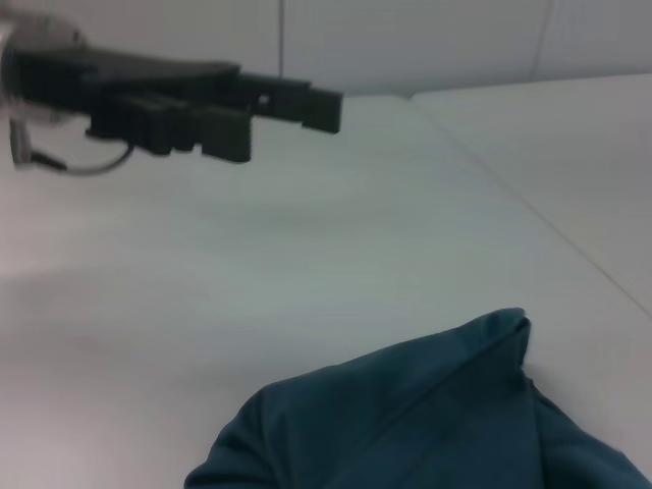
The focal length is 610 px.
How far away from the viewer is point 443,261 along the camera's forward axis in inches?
21.28

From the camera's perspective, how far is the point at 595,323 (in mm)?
485

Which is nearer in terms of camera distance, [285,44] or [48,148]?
[48,148]

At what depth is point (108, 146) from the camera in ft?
2.219

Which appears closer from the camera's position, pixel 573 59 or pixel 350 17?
pixel 350 17

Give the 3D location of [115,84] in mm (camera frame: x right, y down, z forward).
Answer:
(-113, -85, 324)

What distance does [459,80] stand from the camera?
90.8cm

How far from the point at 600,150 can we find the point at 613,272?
259 mm

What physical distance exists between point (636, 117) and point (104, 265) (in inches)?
27.78

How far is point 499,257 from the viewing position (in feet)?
1.811

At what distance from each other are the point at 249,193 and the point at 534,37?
536 mm

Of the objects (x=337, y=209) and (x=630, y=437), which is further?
(x=337, y=209)

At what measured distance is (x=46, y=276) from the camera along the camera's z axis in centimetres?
48.7

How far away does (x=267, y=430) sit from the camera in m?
0.375

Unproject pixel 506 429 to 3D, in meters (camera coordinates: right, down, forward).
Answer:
(0.108, 0.113, 0.385)

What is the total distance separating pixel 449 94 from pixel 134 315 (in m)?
0.586

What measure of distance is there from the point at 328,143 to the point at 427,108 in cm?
18.0

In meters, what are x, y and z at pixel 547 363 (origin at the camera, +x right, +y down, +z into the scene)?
(0.154, 0.083, 0.445)

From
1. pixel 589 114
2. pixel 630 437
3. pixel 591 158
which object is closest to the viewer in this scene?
pixel 630 437

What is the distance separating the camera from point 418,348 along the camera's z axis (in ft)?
1.443

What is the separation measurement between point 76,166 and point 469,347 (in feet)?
1.428

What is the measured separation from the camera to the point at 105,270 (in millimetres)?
499

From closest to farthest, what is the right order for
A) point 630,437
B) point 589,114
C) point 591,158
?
point 630,437
point 591,158
point 589,114
